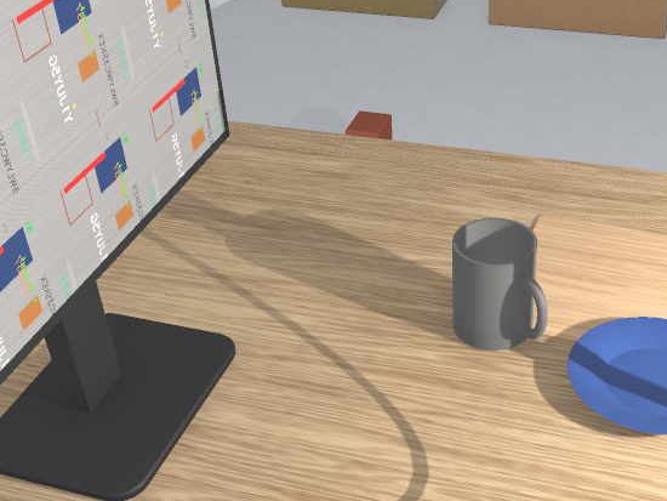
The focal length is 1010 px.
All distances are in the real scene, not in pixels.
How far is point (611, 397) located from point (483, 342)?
136mm

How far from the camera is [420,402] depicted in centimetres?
92.5

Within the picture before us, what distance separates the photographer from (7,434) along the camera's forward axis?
919 mm

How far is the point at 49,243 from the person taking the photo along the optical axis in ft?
2.694

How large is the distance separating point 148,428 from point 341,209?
40.0 cm

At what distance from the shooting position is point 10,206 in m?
0.770

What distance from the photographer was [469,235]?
0.979 metres

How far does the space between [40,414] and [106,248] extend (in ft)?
0.564

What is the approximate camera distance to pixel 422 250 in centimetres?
112.2

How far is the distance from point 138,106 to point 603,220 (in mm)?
543

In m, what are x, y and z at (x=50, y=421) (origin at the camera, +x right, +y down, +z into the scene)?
(-0.258, 0.156, 0.929)

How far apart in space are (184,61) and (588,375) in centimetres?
48.5

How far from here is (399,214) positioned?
3.888 feet

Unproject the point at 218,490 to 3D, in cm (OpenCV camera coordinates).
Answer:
(-9.7, 20.4, 85.7)

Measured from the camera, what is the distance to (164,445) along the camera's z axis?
89.2cm

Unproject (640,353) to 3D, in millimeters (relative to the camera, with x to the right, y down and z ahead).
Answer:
(294, 98, 945)

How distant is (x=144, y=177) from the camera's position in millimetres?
943
